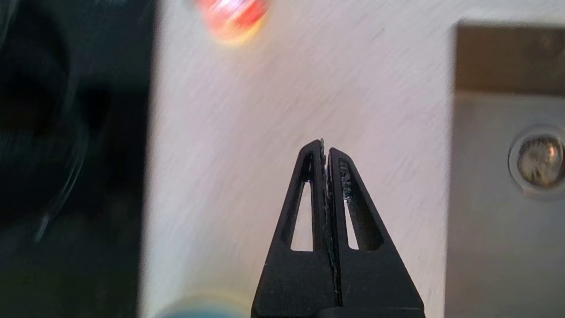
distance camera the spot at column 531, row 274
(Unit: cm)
~31.1 centimetres
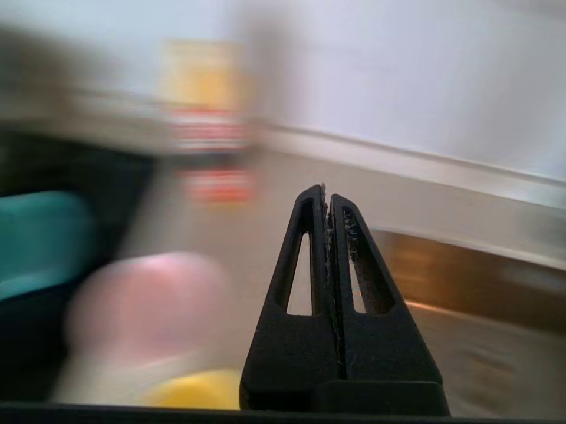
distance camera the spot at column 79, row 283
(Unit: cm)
~46.2 centimetres
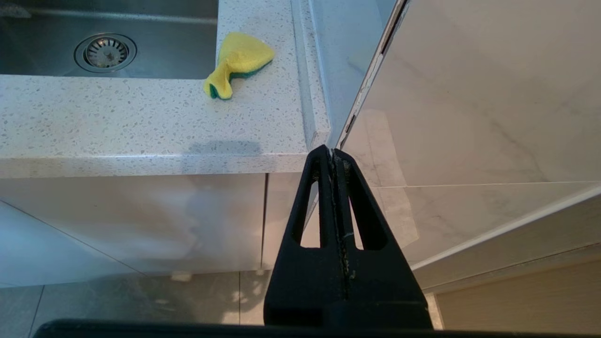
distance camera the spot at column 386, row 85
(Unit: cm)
~18.0 centimetres
